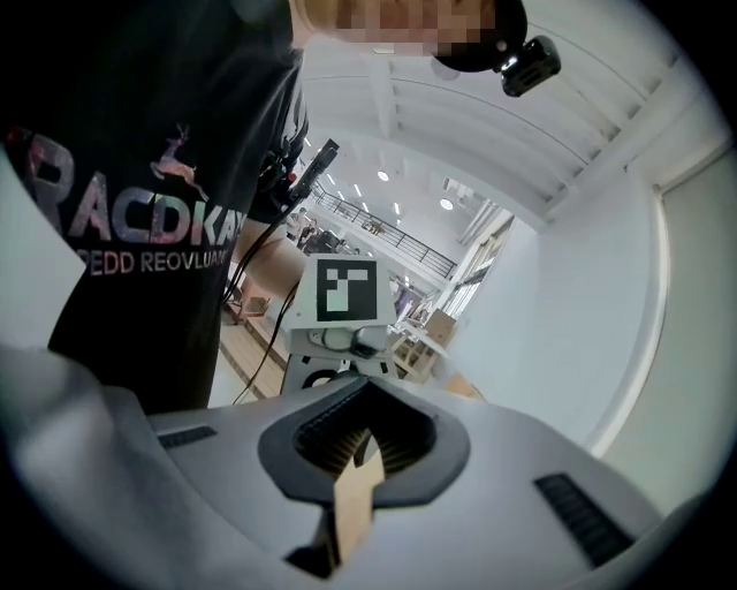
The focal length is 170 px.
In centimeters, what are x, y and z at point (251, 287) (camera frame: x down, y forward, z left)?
(-3.2, 143.4, 107.5)

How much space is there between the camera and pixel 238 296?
1.37 m

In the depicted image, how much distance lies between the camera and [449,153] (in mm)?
1397

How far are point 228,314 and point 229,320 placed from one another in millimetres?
76

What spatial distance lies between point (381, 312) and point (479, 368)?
1.45m

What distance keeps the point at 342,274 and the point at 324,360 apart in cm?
7.9

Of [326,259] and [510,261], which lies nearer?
[326,259]

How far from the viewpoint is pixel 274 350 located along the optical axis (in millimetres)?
1442

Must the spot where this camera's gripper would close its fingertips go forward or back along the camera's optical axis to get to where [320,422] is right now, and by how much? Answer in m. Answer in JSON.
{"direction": "back", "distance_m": 0.045}

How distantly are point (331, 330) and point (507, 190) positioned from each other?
202.5 centimetres

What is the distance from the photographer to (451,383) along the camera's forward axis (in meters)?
1.23

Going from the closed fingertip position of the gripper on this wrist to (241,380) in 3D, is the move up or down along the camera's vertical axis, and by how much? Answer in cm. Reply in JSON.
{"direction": "down", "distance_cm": 65.0}

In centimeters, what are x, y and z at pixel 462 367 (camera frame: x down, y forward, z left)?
(68.6, 138.4, -85.0)

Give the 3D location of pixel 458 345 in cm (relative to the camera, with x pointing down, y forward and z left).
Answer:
(60.3, 176.0, -100.9)

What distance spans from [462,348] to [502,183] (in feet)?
5.58

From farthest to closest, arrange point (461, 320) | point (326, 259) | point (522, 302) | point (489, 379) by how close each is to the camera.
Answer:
1. point (461, 320)
2. point (522, 302)
3. point (489, 379)
4. point (326, 259)

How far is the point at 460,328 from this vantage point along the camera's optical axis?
2.04 meters

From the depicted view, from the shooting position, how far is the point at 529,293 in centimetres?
109.7

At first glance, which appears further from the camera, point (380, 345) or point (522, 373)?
point (522, 373)

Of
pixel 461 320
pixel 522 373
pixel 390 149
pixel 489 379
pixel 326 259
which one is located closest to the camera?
pixel 326 259

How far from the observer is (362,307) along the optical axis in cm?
13.7

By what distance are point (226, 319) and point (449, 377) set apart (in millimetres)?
2133

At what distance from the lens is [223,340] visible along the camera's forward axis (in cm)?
123.2

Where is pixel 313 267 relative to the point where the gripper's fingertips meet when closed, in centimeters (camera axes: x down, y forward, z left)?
(-7.1, 2.5, 3.5)

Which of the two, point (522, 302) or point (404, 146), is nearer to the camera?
point (522, 302)

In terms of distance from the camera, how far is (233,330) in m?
1.39

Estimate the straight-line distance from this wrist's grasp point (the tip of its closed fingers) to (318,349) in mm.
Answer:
54
